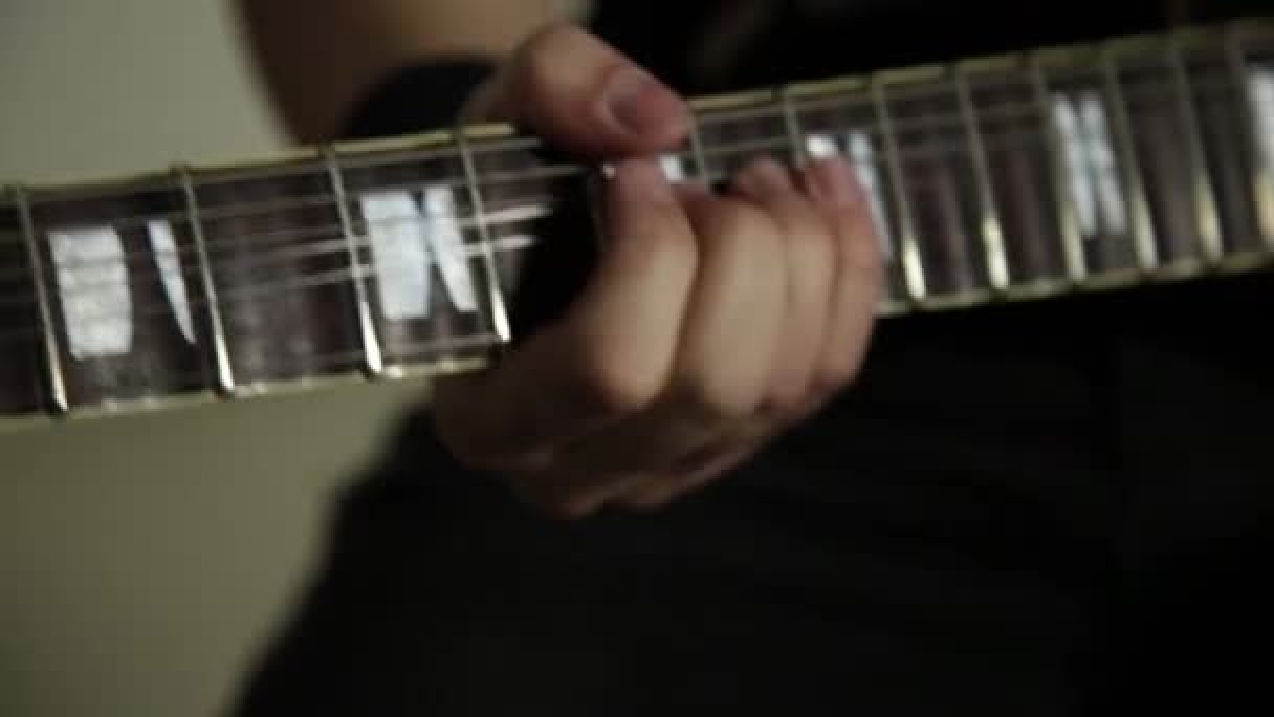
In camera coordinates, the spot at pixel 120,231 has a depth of 456 millimetres.
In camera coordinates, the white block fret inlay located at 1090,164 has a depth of 553 millimetres.
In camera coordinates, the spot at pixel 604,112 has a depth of 480 millimetres.
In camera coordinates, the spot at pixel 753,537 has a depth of 569 millimetres.
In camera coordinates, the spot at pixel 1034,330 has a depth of 604 millimetres.
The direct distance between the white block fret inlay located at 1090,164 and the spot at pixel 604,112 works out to 137 millimetres.
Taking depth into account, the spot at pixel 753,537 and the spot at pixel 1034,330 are 98 millimetres apart.
